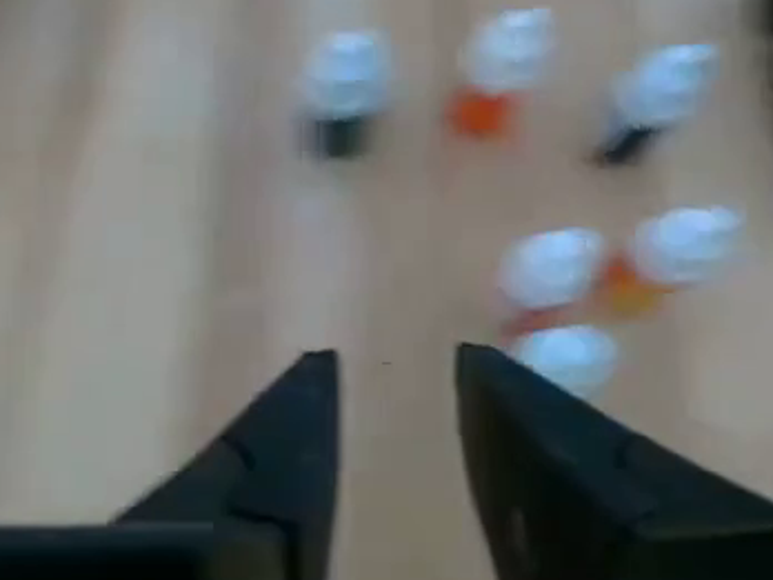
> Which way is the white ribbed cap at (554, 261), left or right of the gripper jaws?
right
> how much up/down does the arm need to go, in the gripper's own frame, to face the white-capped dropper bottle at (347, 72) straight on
up 33 mm
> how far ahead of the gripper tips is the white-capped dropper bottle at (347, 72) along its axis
around 88 mm
